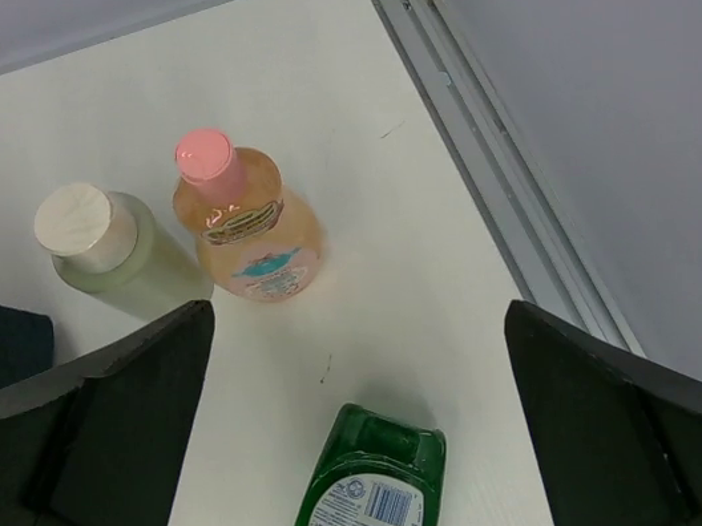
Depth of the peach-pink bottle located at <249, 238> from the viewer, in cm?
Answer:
Approx. 30.5 cm.
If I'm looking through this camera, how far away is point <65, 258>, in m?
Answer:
Approx. 0.295 m.
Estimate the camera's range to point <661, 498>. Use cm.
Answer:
Approx. 7.2 cm.
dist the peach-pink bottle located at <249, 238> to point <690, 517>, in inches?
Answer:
Approx. 10.4 in.
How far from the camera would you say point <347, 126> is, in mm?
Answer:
Approx. 489 mm.
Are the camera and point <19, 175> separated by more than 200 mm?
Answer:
Yes.
